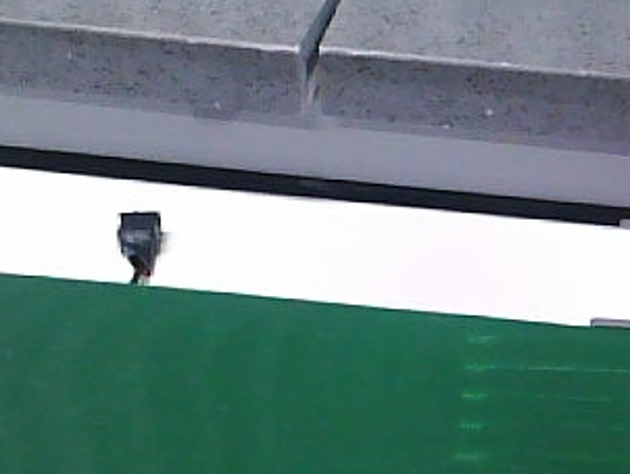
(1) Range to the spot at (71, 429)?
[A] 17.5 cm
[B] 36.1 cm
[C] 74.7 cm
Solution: B
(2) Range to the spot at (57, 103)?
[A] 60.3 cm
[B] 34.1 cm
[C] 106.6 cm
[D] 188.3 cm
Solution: A
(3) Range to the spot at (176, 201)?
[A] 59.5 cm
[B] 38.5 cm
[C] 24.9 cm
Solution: A
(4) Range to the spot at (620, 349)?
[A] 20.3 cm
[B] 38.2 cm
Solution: B
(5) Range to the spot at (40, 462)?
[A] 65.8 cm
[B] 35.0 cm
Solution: B
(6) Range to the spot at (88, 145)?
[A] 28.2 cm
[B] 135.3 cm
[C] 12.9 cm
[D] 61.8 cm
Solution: D
